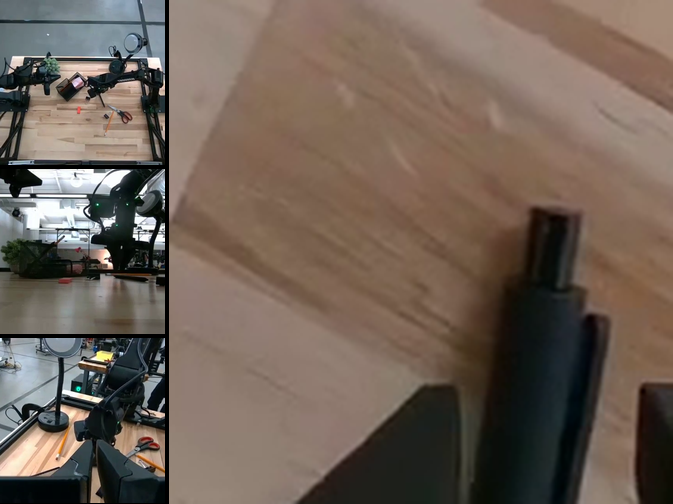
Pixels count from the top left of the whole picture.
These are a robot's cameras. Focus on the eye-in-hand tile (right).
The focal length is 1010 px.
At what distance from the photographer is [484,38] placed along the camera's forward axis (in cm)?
12.0

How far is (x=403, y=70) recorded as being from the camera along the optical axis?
0.121 metres

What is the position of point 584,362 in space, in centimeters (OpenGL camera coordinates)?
(2.0, -1.4, -12.3)

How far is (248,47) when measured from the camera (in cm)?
12.1

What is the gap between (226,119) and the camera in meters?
0.123

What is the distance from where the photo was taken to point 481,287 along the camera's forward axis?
0.124 meters

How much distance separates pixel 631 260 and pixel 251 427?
0.052 m

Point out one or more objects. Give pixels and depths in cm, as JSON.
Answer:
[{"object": "black pen", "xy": [537, 402], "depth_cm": 12.2}]

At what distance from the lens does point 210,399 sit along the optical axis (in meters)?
0.128

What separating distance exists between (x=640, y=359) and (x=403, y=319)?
0.030 meters

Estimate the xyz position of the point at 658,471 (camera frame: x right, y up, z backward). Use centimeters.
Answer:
(2.2, -2.1, -9.4)

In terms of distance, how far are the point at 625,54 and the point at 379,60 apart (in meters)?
0.029

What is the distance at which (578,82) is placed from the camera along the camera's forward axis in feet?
0.393

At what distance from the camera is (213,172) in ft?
0.406
